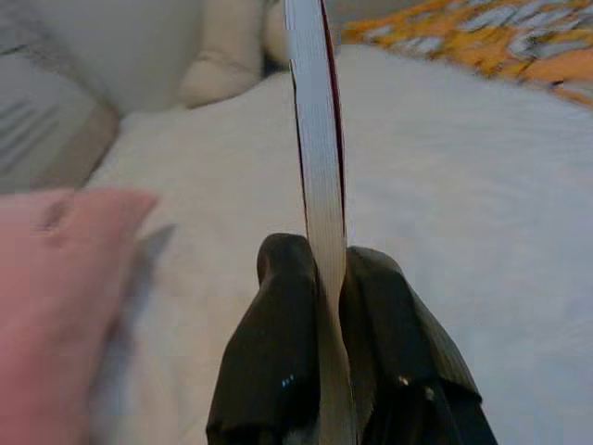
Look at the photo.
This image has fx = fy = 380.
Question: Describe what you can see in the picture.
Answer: A dark two-fingered gripper pinches a thin book with its page edges facing the camera, above a pale couch-like surface with a pink cushion on the left and an orange patterned fabric at the back.

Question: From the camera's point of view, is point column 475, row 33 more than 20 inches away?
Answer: Yes.

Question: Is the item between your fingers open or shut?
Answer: It is shut.

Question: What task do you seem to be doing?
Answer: Holding or moving a book

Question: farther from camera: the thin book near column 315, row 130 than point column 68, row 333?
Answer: No.

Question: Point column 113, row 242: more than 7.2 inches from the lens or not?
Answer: Yes.

